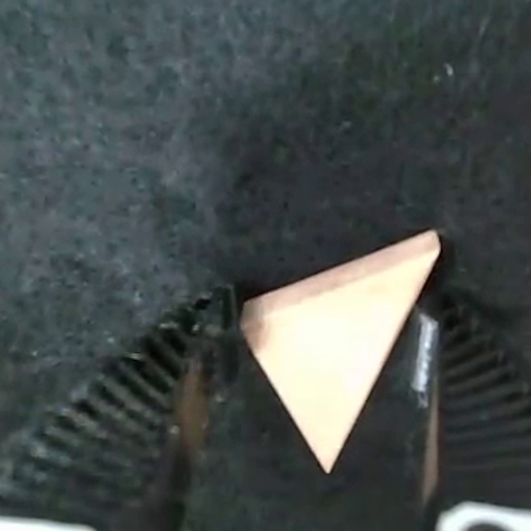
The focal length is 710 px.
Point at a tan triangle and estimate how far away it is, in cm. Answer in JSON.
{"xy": [321, 334], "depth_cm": 12.4}
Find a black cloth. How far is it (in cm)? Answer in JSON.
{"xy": [108, 83], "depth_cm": 11.4}
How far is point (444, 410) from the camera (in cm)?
9.7
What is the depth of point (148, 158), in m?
0.119
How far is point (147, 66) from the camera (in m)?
0.112
